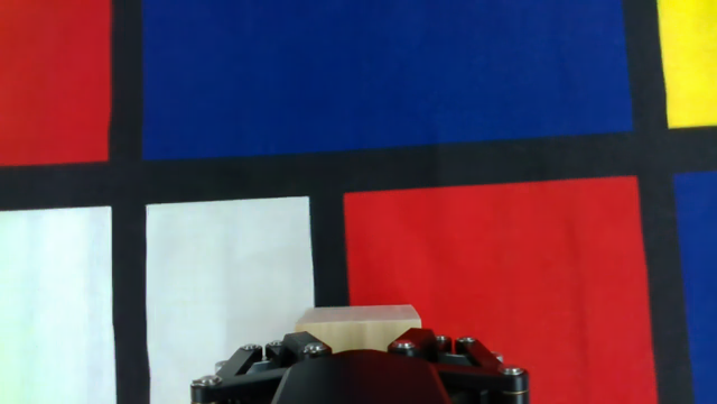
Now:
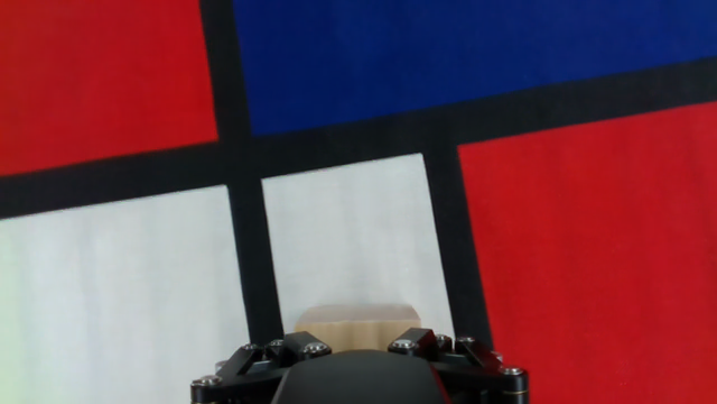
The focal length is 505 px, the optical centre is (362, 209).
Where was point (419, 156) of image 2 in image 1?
[306, 199]
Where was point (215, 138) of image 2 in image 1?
[106, 159]
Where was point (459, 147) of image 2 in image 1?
[346, 195]
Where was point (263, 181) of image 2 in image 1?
[148, 207]
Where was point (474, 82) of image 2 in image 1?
[368, 131]
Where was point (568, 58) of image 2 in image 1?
[461, 119]
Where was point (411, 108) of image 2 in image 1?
[304, 150]
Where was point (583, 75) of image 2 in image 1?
[473, 137]
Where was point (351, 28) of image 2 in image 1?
[254, 64]
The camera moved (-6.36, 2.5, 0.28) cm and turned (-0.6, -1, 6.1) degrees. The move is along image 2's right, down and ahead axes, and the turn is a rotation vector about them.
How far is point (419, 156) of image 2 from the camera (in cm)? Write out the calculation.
In image 1: (306, 199)
Lens distortion: small
With the camera's turn undone = (306, 199) rotated by (0.6, 1, -6.1) degrees = (314, 199)
Disparity in x = 314 - 419 = -105 px
Pixels from centre = 314 - 362 = -48 px
Depth = (focal length · move right - pixels from centre · move ahead) / disparity = (505 · (-6.36) - (-48) · 0.28) / (-105) = (-3211.8 - (-13.44)) / (-105) = -3198.36 / (-105) = 30.5 cm
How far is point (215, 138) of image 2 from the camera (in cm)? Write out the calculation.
In image 1: (106, 159)
Lens distortion: small
With the camera's turn undone = (106, 159) rotated by (0.6, 1, -6.1) degrees = (113, 181)
Disparity in x = 113 - 215 = -102 px
Pixels from centre = 113 - 362 = -249 px
Depth = (focal length · move right - pixels from centre · move ahead) / disparity = (505 · (-6.36) - (-249) · 0.28) / (-102) = (-3211.8 - (-69.72)) / (-102) = -3142.08 / (-102) = 30.8 cm
